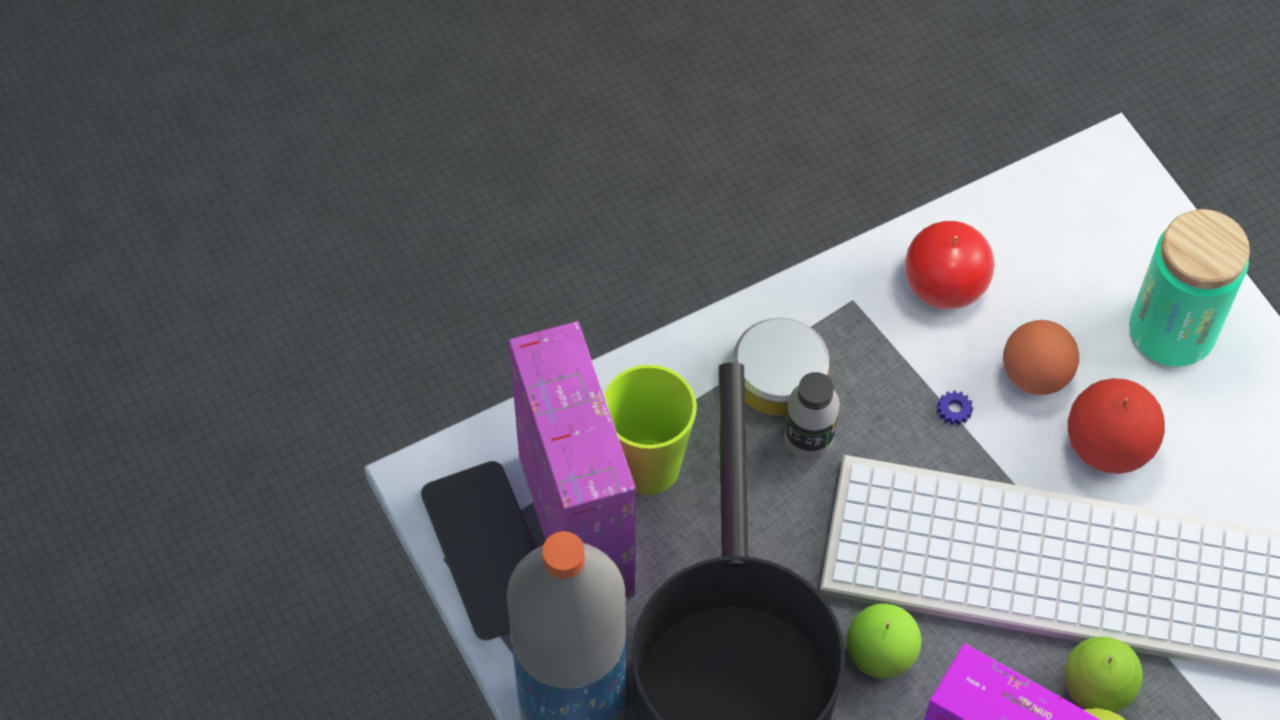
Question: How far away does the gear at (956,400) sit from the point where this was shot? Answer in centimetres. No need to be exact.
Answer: 211 centimetres

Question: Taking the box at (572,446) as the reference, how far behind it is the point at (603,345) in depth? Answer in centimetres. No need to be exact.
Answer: 125 centimetres

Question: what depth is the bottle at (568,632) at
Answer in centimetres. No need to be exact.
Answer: 174 centimetres

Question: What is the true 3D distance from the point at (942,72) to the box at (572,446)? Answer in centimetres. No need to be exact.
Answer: 161 centimetres

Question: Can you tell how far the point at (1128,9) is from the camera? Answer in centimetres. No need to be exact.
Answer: 338 centimetres

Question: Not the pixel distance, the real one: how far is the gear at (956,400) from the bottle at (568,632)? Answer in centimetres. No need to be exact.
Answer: 52 centimetres

